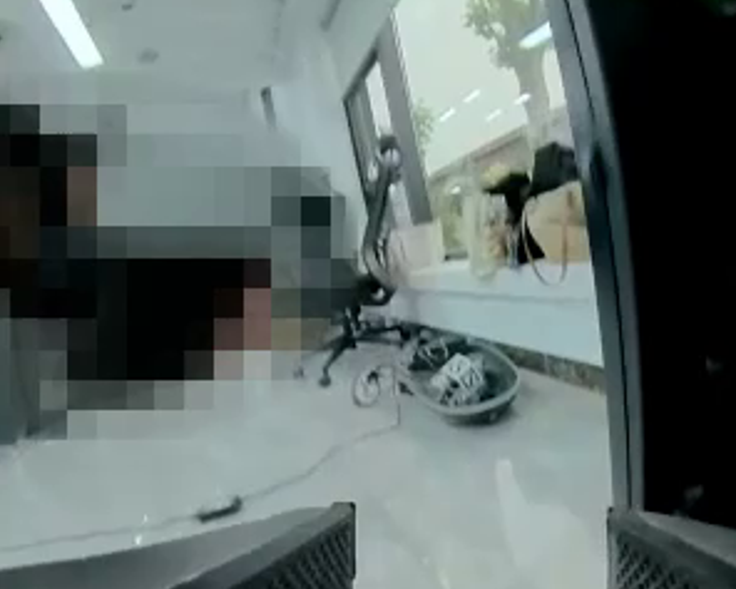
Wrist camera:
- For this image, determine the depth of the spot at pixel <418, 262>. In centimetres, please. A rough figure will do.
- 215cm
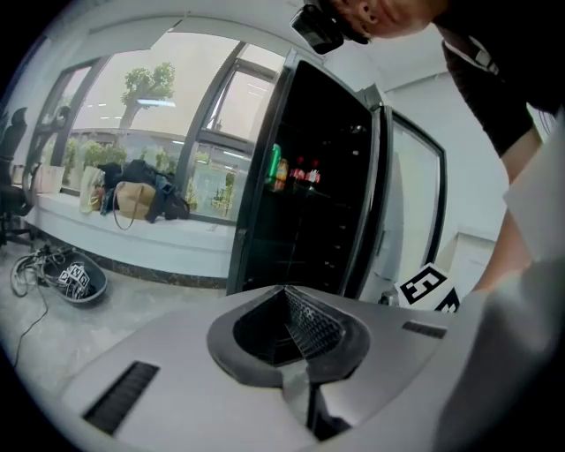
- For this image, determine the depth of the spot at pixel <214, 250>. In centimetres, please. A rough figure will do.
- 75cm
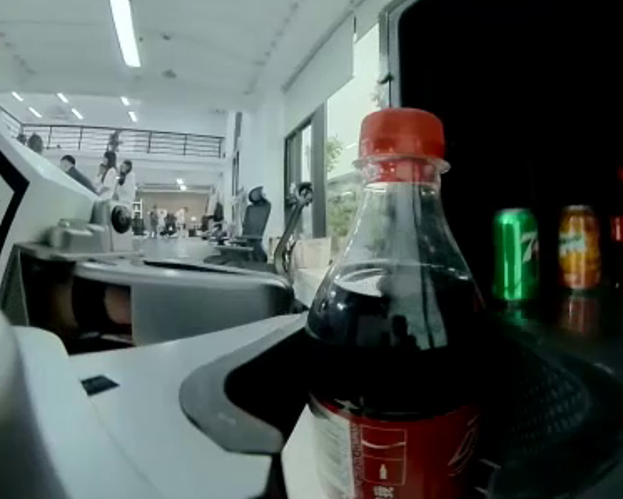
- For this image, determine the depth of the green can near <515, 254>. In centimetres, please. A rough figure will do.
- 22cm
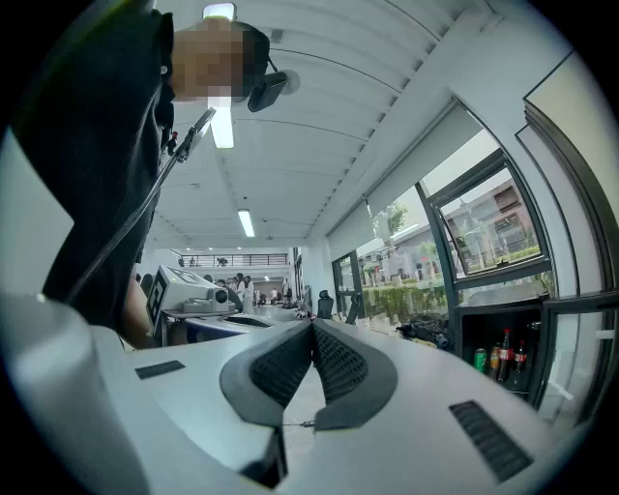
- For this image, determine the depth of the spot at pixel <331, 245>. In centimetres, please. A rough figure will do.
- 356cm
